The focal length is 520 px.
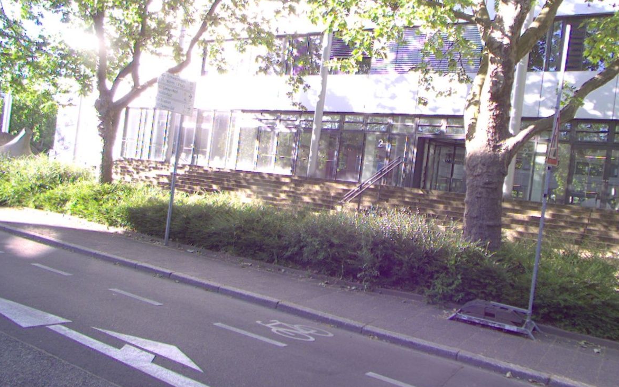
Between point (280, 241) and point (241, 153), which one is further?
point (241, 153)

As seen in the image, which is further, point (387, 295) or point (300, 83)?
point (300, 83)

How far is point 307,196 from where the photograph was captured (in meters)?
18.7

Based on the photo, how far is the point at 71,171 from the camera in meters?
16.1

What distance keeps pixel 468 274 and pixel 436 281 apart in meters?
0.53

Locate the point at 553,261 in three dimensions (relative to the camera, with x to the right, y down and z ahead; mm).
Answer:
(3810, 1031, 8040)

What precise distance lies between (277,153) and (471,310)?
78.0ft

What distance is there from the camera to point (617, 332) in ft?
23.0

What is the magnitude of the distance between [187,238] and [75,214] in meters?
4.09

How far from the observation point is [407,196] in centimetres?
1761

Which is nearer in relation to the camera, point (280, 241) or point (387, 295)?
point (387, 295)

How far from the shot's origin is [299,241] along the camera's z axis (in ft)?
32.2

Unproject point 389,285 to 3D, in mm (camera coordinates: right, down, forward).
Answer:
(1355, 1507, 8777)

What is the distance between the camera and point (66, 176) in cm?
1584

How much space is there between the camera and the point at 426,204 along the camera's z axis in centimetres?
1657

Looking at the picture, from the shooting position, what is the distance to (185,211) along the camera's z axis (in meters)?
12.2

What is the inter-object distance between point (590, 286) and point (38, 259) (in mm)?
8675

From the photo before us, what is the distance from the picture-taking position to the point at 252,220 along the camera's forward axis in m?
11.0

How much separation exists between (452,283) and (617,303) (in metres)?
2.25

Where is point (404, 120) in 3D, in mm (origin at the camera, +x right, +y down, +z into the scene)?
(4934, -3609, 26911)

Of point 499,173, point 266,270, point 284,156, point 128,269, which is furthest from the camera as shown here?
point 284,156

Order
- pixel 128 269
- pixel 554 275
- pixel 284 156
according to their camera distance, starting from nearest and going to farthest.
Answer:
pixel 554 275, pixel 128 269, pixel 284 156

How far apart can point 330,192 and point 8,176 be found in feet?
32.8
